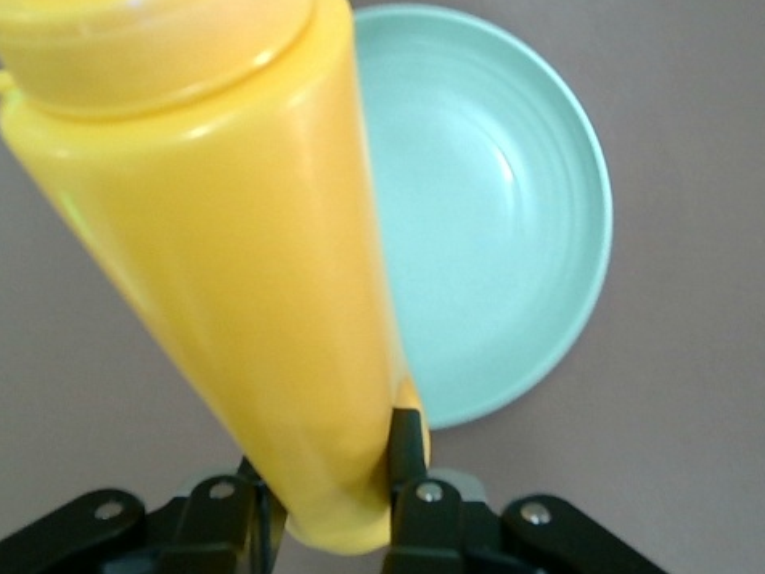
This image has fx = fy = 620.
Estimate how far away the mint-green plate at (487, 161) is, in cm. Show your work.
Physical span ≈ 17.6 cm
Opposite edges: (466, 14), (523, 392)
Span in pixels = √((523 - 466)² + (392 - 14)²) = 382 px
Depth = focal length × physical span / span in pixels = 620 × 17.6 / 382 = 28.6 cm
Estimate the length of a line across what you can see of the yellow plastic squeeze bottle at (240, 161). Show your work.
Physical span ≈ 3.8 cm
Opposite edges: (102, 264), (355, 77)
Span in pixels = √((355 - 102)² + (264 - 77)²) = 315 px
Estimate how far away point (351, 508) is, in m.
0.140
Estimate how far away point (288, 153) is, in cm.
6.9
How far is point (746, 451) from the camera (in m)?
0.287
